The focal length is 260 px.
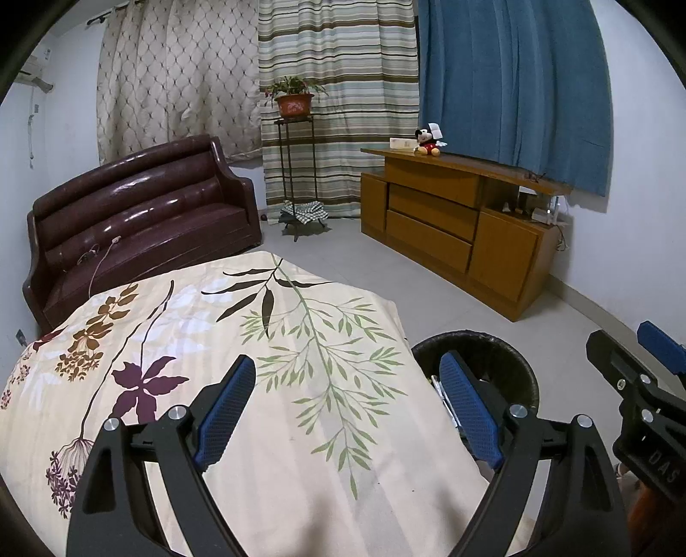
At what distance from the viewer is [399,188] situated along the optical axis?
1.533 meters

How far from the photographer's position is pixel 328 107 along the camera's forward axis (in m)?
1.822

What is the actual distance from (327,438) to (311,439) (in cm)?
1.5

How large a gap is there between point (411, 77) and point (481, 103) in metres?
0.705

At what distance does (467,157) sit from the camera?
1.458 metres

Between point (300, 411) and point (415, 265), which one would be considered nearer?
point (300, 411)

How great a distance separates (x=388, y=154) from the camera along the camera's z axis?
1.409 metres

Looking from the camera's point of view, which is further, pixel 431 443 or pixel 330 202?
pixel 330 202

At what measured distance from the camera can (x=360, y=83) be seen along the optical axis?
165.4 centimetres

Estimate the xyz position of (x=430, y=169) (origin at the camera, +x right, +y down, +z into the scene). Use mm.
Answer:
(439, -627, 1240)

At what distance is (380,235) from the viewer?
188.2 centimetres

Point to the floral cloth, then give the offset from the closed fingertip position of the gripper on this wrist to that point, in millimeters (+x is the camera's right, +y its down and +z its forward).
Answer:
(266, 386), offset (-84, 67, 121)

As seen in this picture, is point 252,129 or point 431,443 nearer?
point 431,443

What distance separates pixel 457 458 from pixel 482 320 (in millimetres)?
1153

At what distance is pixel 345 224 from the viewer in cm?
228.2

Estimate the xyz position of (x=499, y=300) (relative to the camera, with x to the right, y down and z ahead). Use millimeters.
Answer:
(780, 63, 1190)

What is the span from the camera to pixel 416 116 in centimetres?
177.6

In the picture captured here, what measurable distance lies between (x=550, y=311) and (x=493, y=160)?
1.005 metres
